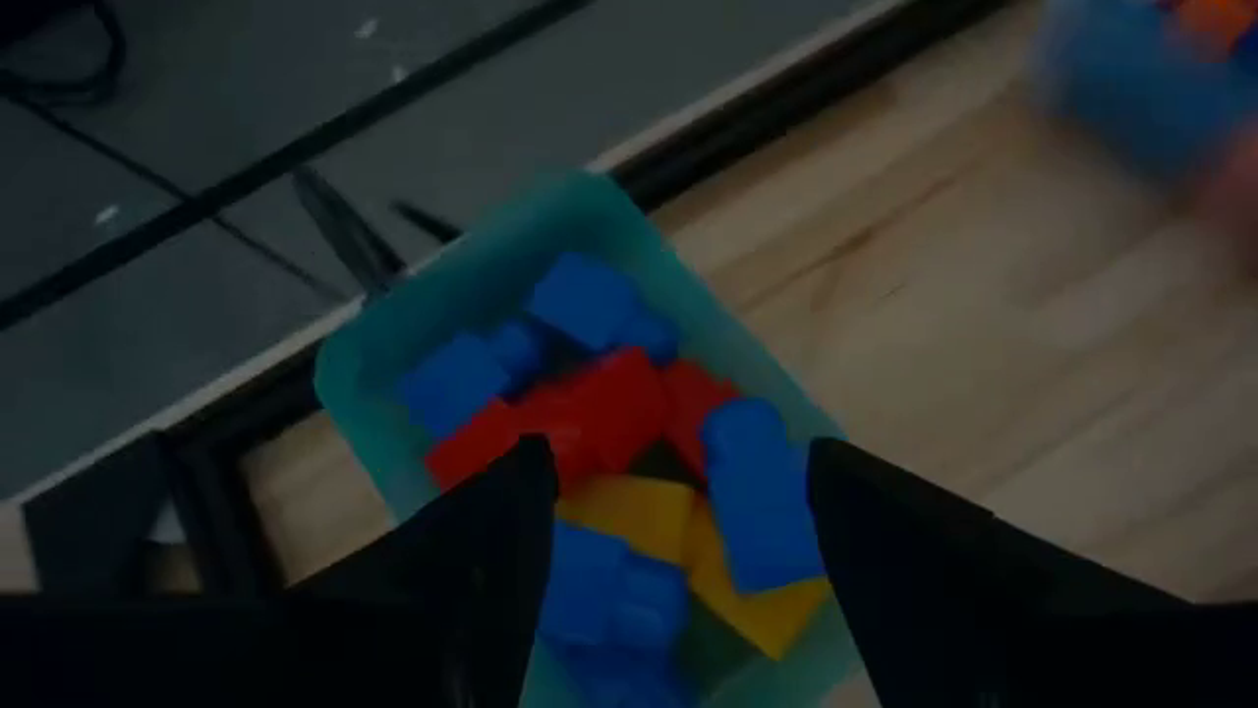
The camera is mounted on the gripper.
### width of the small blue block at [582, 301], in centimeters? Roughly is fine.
4cm.

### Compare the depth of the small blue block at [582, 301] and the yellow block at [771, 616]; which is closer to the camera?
The yellow block.

